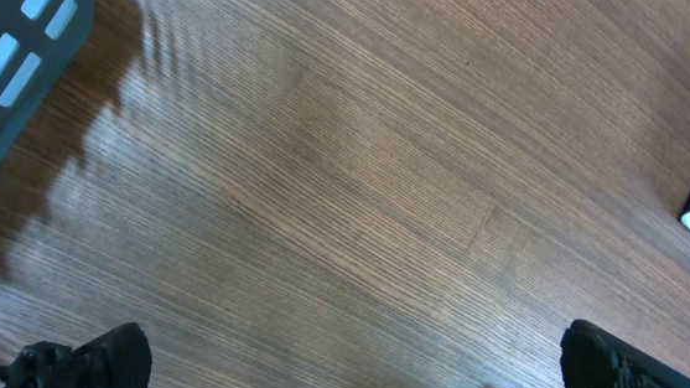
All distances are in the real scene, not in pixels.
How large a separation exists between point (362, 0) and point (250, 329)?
0.746ft

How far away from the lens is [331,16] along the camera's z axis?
269mm

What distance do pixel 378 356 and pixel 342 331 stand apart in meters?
0.031

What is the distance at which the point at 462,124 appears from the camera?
28.8 cm

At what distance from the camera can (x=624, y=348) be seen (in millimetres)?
76

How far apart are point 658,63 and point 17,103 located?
1.475 ft

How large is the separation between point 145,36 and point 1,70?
8.9 cm

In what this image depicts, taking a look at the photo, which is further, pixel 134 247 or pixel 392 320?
pixel 392 320

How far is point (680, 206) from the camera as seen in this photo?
333 mm

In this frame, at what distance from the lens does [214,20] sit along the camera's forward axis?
252 mm

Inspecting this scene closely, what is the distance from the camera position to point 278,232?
25.6 centimetres

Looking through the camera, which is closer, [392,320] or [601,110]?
[392,320]

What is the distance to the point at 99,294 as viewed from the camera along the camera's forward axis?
23.1cm

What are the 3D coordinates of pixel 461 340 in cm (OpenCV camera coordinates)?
(8.3, 10.5, 28.2)

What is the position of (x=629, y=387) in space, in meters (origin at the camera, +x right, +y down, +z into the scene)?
(0.051, 0.034, 0.068)

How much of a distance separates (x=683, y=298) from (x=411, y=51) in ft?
1.026

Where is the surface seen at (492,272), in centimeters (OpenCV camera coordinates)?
(10.8, 5.7, 28.9)

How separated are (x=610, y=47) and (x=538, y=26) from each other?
7.0 cm

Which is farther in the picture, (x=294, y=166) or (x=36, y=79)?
(x=294, y=166)

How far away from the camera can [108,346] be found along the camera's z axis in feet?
0.262

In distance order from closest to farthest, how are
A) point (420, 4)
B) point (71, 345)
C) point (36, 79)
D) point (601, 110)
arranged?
point (36, 79) → point (71, 345) → point (420, 4) → point (601, 110)

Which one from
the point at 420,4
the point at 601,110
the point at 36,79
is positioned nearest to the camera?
the point at 36,79

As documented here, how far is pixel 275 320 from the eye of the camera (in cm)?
25.3
